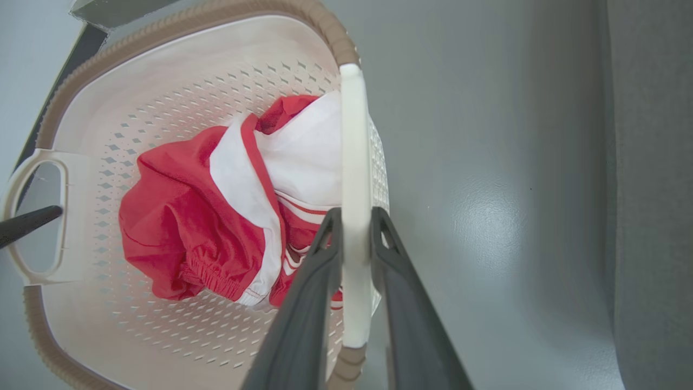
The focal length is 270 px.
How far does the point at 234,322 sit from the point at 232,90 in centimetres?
19.9

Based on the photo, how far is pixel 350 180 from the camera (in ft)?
0.317

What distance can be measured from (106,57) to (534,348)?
1.254 ft

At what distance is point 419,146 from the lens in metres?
0.239

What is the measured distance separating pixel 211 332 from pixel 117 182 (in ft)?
0.588

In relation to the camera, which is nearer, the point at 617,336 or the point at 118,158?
the point at 617,336

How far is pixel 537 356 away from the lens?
194 millimetres

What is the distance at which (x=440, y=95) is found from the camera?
0.777ft

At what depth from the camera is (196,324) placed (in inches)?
8.96

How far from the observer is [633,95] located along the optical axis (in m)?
0.187

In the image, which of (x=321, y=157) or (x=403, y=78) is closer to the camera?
(x=321, y=157)

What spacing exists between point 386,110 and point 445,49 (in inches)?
2.95

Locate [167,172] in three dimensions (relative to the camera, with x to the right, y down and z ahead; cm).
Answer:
(-16.3, -1.8, 23.6)

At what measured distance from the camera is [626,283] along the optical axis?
178 mm

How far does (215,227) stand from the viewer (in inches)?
9.11

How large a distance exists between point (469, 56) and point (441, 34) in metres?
0.035

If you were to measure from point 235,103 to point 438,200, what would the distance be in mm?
198

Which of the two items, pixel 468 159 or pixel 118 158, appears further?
pixel 118 158

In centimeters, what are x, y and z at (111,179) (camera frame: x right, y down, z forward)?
(-23.5, -1.4, 25.4)

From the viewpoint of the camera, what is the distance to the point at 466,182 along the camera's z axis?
0.223m

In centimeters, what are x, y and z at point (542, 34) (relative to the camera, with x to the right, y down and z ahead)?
(16.1, -13.1, 21.2)
